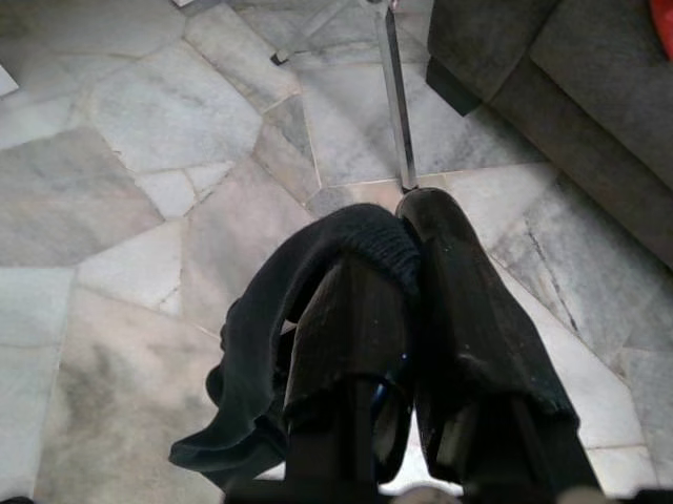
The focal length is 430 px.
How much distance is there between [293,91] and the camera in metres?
0.872

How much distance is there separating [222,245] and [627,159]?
26.49 inches

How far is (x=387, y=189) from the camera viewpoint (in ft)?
2.677

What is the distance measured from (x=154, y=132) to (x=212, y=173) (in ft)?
0.475

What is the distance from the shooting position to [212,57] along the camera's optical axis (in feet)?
2.880

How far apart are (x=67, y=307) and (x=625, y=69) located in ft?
2.893

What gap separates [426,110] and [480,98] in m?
0.119

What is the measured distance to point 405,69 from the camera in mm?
930

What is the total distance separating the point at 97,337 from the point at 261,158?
41.6 cm

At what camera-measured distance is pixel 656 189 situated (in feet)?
2.153

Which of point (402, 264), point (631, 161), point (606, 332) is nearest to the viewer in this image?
point (402, 264)

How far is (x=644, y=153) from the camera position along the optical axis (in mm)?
616

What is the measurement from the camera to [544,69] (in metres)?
0.660

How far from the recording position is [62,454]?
59.5 centimetres

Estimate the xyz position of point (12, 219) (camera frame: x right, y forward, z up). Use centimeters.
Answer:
(-55.4, 71.1, 4.6)

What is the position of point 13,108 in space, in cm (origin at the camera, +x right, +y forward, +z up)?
(-61.1, 78.8, 26.0)

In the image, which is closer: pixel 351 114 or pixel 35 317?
pixel 35 317

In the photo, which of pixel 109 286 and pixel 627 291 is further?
pixel 627 291

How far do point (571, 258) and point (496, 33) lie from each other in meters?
0.440

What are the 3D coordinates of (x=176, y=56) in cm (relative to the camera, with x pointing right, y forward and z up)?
(-33.6, 86.8, 39.4)

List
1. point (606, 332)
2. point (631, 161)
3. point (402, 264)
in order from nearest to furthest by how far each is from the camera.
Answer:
point (402, 264), point (631, 161), point (606, 332)

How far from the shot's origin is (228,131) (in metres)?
0.820

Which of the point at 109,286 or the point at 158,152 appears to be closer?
the point at 109,286
